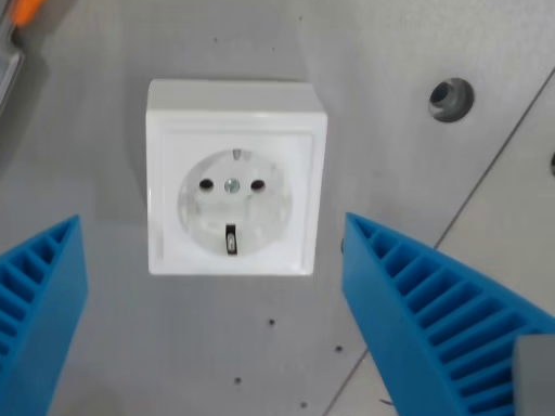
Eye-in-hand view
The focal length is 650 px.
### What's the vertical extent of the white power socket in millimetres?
52 mm

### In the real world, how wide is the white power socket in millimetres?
61 mm

